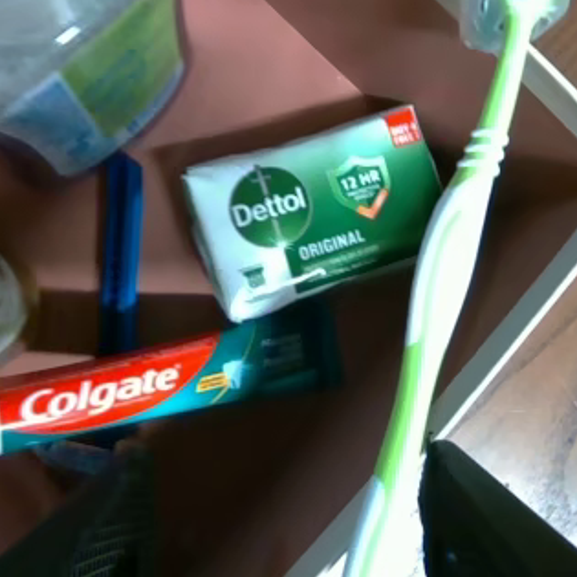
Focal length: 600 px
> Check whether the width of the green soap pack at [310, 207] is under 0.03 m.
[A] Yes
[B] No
B
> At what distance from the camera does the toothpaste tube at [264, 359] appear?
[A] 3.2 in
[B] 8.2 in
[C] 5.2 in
B
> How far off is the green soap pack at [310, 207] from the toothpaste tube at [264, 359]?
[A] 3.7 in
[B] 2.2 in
B
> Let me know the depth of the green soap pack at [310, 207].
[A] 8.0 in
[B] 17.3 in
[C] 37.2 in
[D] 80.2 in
A
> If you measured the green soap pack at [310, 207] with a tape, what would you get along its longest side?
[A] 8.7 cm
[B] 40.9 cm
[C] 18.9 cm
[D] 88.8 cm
A
